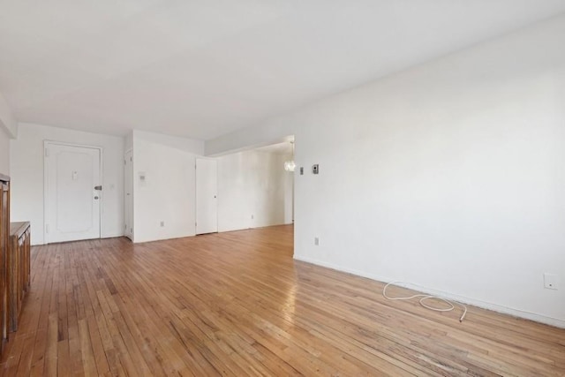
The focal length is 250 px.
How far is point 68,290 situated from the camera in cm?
270

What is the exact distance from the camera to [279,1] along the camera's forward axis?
5.66 ft

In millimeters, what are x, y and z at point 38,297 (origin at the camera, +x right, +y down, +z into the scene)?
(-2518, 1120, 2527)

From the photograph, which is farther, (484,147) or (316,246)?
(316,246)

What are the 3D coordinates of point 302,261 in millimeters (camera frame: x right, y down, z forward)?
(310, 1145, 3830)

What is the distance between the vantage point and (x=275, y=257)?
408 centimetres

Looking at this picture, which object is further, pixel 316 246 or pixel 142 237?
pixel 142 237

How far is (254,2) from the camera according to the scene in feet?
5.66

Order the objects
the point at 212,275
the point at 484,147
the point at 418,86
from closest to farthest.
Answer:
the point at 484,147 < the point at 418,86 < the point at 212,275

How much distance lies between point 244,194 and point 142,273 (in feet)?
13.4

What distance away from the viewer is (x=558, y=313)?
1.93 metres

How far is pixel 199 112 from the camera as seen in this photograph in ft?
13.5

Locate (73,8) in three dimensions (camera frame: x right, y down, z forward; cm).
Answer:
(-150, -130, 177)

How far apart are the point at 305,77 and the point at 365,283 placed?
8.31ft

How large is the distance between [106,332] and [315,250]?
2601 mm

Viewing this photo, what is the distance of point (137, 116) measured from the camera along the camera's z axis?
4.31m

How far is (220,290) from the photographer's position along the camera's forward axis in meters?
2.67

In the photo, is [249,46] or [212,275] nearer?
[249,46]

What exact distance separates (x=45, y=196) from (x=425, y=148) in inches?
269

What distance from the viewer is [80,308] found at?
229 cm

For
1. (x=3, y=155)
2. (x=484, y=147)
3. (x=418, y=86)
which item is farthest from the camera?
(x=3, y=155)

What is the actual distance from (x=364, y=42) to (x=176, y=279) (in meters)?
3.29

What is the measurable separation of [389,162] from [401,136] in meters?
0.32
